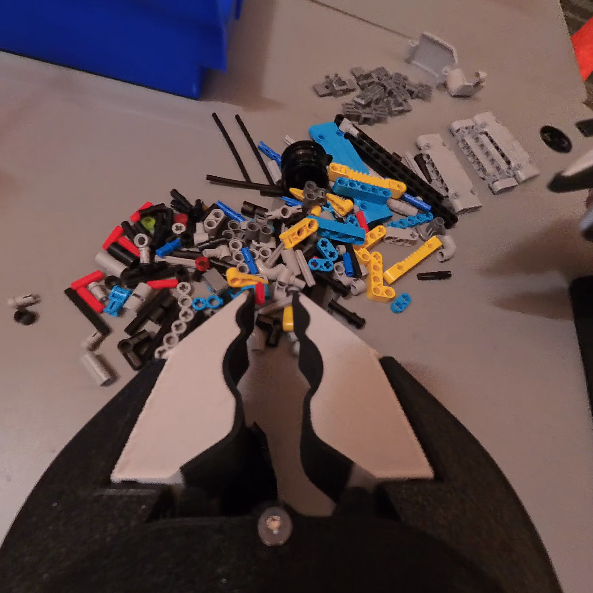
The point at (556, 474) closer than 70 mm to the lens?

no

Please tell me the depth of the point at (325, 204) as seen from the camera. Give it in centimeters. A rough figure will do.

about 22 cm

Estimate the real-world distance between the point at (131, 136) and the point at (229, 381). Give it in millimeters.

about 198 mm

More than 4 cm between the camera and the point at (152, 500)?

yes

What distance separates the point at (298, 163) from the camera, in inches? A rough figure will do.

about 8 in

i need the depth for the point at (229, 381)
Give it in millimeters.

about 84 mm

